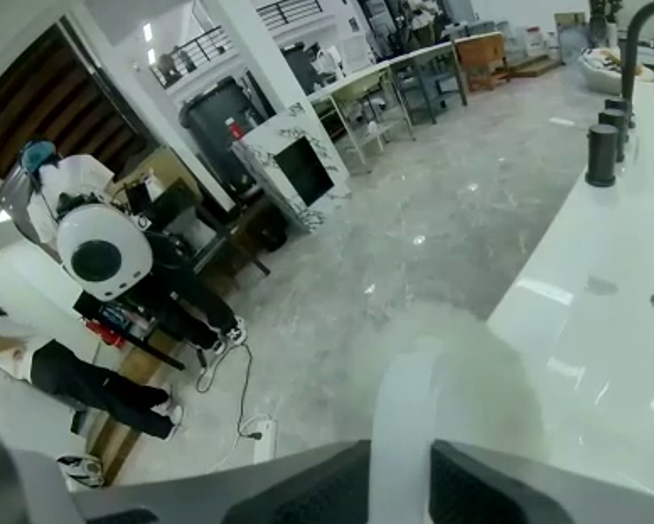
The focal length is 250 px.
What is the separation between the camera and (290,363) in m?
1.141

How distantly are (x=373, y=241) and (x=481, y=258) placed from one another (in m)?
0.637

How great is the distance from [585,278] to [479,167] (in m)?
1.597

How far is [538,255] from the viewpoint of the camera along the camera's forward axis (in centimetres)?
23.1

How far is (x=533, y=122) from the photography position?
1.610 metres

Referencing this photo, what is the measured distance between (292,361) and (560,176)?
1710 mm

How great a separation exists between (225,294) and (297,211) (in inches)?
35.68

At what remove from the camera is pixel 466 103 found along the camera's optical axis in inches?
104.27

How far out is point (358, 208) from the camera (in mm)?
1863

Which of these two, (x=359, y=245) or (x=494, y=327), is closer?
(x=494, y=327)

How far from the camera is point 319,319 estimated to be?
124.0 centimetres

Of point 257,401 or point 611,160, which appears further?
point 257,401

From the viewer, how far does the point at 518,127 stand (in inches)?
64.82

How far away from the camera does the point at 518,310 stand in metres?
0.201

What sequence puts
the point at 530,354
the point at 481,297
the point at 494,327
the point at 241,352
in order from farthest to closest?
the point at 241,352 → the point at 481,297 → the point at 494,327 → the point at 530,354

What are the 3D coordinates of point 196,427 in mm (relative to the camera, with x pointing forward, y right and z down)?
(1233, -787, 862)

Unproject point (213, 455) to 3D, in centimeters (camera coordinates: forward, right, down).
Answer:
(102.2, -61.4, 88.5)

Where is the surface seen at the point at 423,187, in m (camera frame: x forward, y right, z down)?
(1.609, 0.611, -0.509)

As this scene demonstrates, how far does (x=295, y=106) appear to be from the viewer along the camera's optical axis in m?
1.686

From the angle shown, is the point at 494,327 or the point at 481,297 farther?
the point at 481,297

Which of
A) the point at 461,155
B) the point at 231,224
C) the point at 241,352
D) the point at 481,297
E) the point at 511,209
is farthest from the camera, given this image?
the point at 231,224

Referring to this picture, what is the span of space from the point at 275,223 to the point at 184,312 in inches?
39.22

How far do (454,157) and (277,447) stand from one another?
6.823 feet
